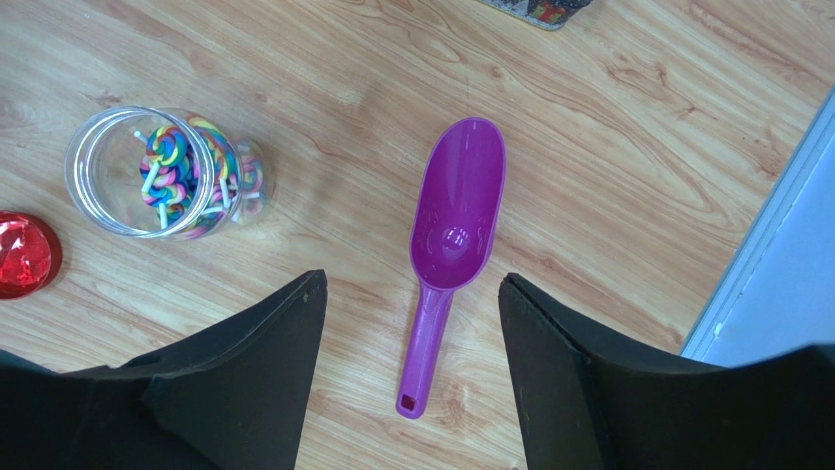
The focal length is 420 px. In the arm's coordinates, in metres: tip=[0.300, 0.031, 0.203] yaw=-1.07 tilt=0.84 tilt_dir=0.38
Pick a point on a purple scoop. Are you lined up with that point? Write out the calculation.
Purple scoop: at (456, 220)
Where the gripper would land if lowered vertically: (383, 244)
Gap right in the picture ≈ 0.054 m
Gap up in the picture ≈ 0.018 m
Picture right, in the arm's axes = (cos(yaw), sin(yaw)) = (cos(-1.07), sin(-1.07)) = (0.480, -0.877)
Picture up, in the arm's axes = (-sin(yaw), cos(yaw)) = (0.877, 0.480)
Move = gap right × picture right + gap up × picture up = 0.054 × (0.480, -0.877) + 0.018 × (0.877, 0.480) = (0.042, -0.039) m
Goal = tip + move = (0.300, 0.031) + (0.042, -0.039) = (0.342, -0.008) m
Length of the move = √(0.042² + (-0.039)²) = 0.057 m
Lined up (within 0.02 m)? 0.057 ≥ 0.02, so no
